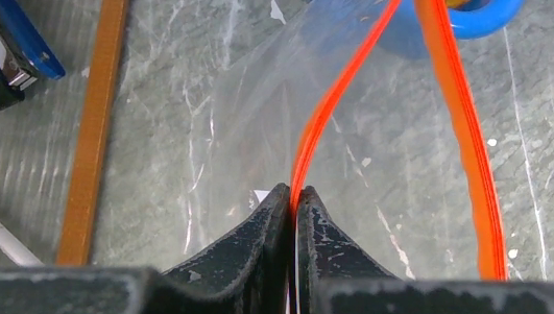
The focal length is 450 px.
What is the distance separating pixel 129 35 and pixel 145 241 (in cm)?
18.7

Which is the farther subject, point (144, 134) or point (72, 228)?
point (144, 134)

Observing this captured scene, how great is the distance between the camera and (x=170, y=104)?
40.5 cm

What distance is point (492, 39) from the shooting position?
39.8 centimetres

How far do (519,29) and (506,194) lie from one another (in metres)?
0.157

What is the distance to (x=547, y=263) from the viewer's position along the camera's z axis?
355mm

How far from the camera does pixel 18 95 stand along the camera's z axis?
1.257 ft

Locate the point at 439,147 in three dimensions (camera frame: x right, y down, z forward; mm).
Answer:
(141, -8, 381)

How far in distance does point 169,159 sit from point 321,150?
131mm

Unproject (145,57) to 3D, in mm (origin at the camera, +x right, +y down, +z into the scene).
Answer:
(-118, -90, 415)

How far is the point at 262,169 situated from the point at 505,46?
25.0cm

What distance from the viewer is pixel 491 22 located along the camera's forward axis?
0.270 metres

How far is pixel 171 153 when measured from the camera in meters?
0.395

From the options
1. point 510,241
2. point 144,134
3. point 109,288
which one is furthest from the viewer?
point 144,134

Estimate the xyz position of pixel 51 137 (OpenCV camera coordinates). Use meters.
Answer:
(-0.193, -0.017, 0.402)

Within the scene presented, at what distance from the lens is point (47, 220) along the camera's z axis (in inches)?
15.27

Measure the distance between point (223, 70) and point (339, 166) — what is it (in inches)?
5.32

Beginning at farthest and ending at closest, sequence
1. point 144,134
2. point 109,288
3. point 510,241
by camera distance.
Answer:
point 144,134
point 510,241
point 109,288

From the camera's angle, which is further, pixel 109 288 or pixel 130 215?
pixel 130 215

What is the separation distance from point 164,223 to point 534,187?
314 millimetres

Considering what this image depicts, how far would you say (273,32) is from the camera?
1.360 feet

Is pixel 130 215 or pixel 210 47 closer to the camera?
pixel 130 215

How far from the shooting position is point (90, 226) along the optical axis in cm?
36.7
